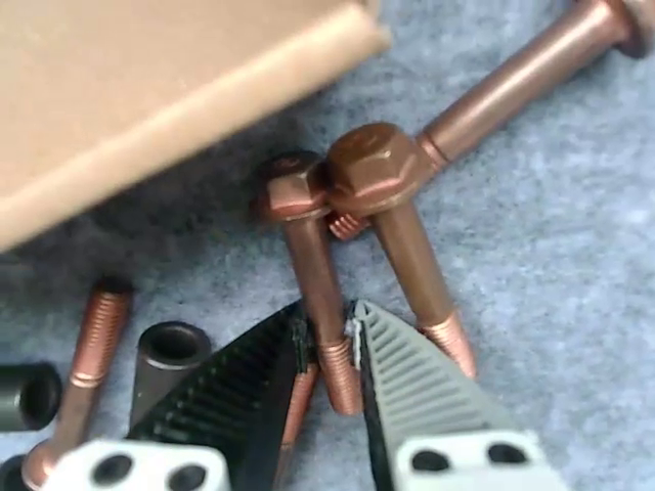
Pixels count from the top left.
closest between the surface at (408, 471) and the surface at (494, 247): the surface at (408, 471)
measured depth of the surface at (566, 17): 3.5 inches
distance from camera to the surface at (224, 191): 4.5 inches
